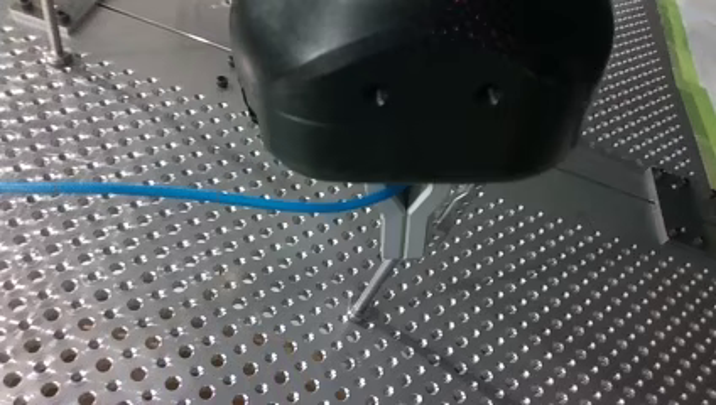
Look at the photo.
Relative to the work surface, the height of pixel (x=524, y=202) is 0 inches.
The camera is 13 inches above the work surface.
